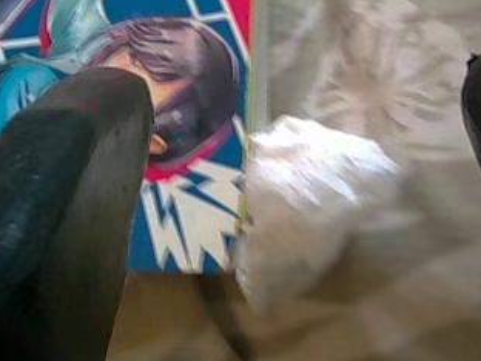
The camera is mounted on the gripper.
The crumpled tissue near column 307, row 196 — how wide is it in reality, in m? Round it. 0.05 metres
